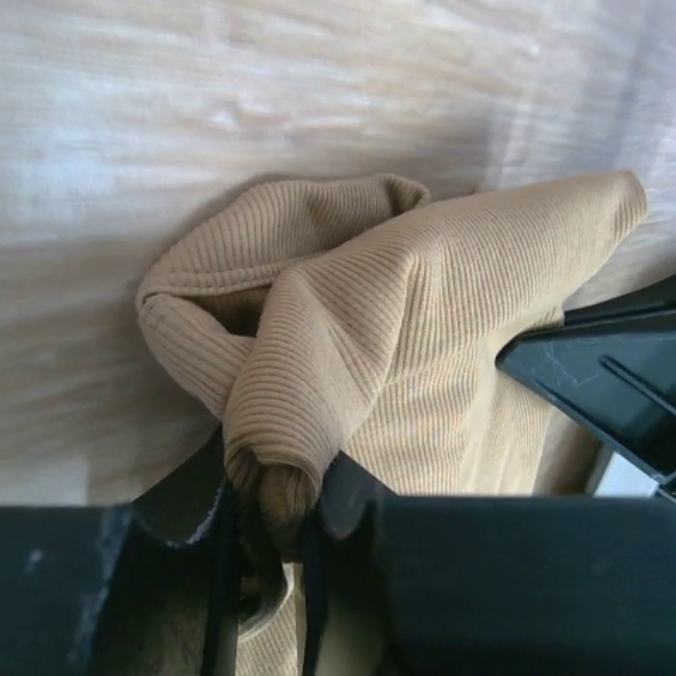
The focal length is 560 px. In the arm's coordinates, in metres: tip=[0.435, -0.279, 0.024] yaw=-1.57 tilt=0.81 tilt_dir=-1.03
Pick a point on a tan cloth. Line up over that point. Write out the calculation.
Tan cloth: at (387, 296)
Where the gripper would land: (253, 396)
Gap right in the image ~ 0.013 m
Gap up in the image ~ 0.038 m
Image right, in the arm's axes = (cos(yaw), sin(yaw)) = (cos(-1.57), sin(-1.57)) = (0.001, -1.000)
Image up, in the arm's axes = (-sin(yaw), cos(yaw)) = (1.000, 0.001)
Move = gap right * image right + gap up * image up = 0.013 * (0.001, -1.000) + 0.038 * (1.000, 0.001) = (0.038, -0.013) m
Target = tip + move = (0.435, -0.279) + (0.038, -0.013) = (0.473, -0.292) m
Distance to move = sqrt(0.038**2 + (-0.013)**2) = 0.040 m
Lined up before moving (within 0.02 m)? 0.040 >= 0.02, so no
